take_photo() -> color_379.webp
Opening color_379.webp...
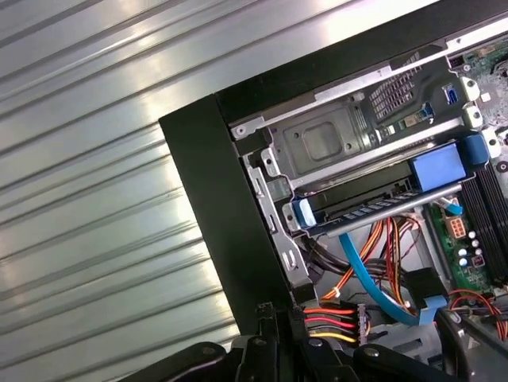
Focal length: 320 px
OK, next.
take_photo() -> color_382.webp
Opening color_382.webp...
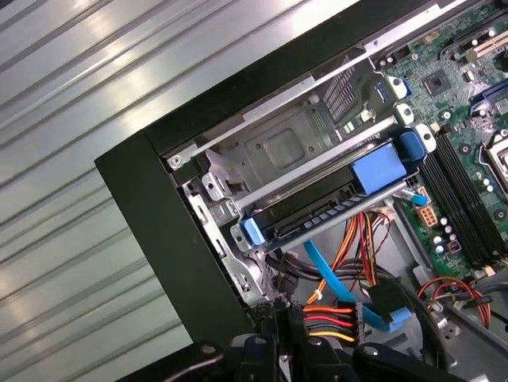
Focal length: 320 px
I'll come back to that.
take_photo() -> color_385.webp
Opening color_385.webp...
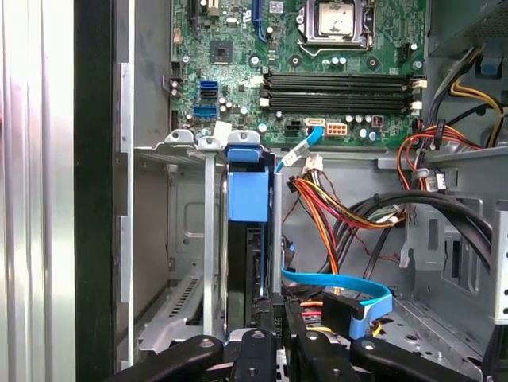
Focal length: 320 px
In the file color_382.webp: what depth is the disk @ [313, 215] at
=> 19.6 centimeters.
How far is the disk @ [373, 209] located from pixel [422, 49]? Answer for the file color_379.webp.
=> I get 9.5 centimeters.
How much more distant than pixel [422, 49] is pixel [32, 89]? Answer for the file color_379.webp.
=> The gap is 19.5 centimeters.
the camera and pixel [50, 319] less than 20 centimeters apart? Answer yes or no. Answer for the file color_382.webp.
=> no
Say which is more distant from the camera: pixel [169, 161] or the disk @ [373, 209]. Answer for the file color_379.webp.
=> I'd go with pixel [169, 161].
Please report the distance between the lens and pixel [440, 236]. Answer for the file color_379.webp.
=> It's about 33.2 centimeters away.
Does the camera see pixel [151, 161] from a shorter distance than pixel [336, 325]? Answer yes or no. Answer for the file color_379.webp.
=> no
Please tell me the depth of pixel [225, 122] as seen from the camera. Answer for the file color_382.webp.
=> It's roughly 18.0 centimeters from the lens.
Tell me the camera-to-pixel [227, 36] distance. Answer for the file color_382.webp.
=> About 34.8 centimeters.
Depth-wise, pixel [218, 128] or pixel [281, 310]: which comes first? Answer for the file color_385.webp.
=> It's pixel [281, 310].
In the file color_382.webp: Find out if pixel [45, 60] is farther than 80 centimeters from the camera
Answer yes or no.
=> no
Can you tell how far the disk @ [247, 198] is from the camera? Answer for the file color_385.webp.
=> Roughly 17.2 centimeters from the viewpoint.
